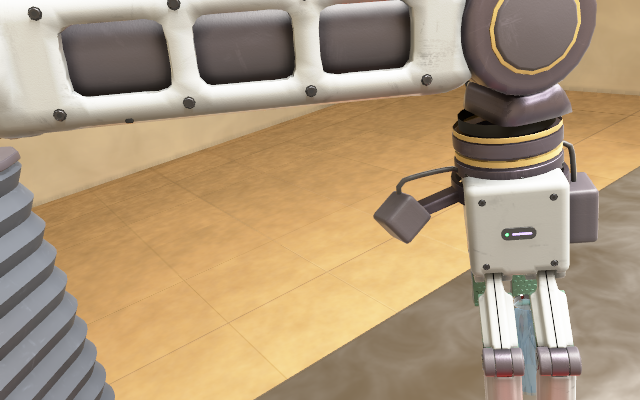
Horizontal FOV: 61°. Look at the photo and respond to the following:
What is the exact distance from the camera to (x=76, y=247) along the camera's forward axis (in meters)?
3.231

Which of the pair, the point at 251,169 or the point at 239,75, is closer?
the point at 239,75

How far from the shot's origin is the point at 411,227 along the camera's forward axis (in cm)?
33.4

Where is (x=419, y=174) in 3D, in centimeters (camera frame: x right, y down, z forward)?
(6.1, -1.6, 33.3)

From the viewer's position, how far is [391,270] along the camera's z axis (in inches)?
93.01

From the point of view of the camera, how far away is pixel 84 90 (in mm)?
265

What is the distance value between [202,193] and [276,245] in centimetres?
112.5

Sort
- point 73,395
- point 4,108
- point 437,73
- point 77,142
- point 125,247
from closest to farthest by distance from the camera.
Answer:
1. point 4,108
2. point 437,73
3. point 73,395
4. point 125,247
5. point 77,142

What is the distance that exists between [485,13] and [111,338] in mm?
2310

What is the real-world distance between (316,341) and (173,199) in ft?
6.665

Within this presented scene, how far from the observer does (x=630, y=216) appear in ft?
2.141

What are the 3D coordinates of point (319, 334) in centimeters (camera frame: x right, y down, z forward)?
(-0.2, 50.3, 203.7)

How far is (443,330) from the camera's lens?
20.49 inches

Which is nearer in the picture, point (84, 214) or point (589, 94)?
point (84, 214)

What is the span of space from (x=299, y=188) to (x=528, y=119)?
10.442 ft

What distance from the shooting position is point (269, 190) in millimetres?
3531

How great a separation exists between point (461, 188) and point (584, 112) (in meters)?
3.980

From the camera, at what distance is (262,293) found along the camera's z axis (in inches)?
93.63

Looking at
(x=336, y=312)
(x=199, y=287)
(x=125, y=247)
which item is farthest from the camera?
(x=125, y=247)

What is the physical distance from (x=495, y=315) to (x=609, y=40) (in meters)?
4.378

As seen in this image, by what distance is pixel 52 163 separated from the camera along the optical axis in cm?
410.5

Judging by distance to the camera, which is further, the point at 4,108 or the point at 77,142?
the point at 77,142

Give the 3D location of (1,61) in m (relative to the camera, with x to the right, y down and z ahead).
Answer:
(-0.141, -0.061, 0.241)
